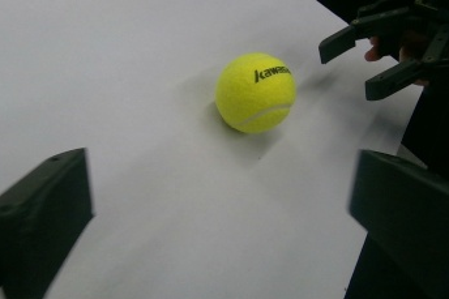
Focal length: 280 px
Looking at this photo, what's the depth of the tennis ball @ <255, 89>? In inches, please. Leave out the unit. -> 8.2
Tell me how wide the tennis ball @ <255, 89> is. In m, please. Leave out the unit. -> 0.063
